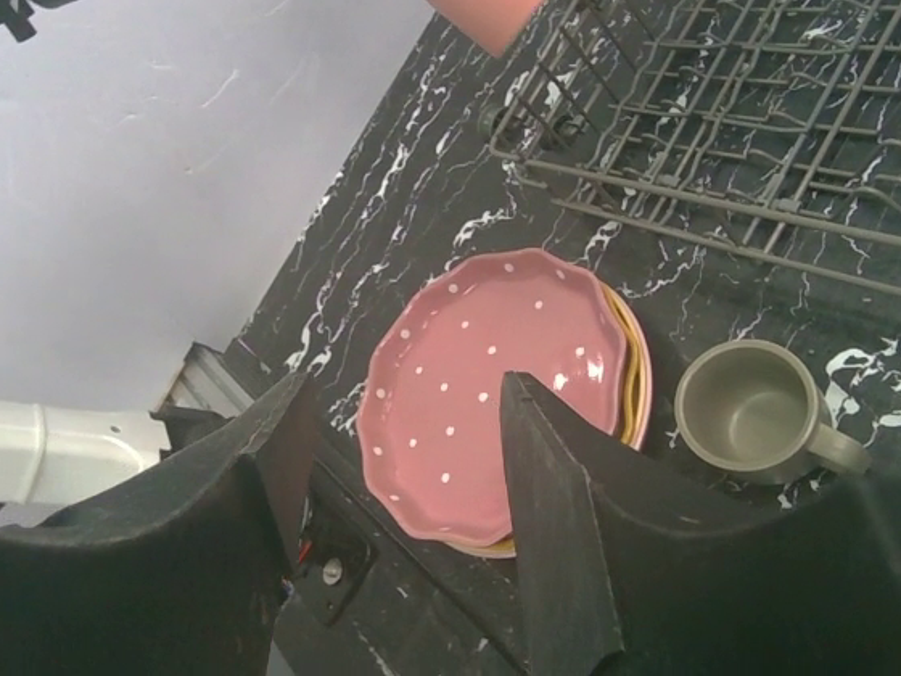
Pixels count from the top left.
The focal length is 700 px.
If horizontal pixel positions are counted from the image's left edge, is the mug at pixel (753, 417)'s value larger or smaller than the gripper's?
Larger

To spot the mug near the end of an edge-to-edge sweep of the photo, should the sweep begin at the right or left edge?
Left

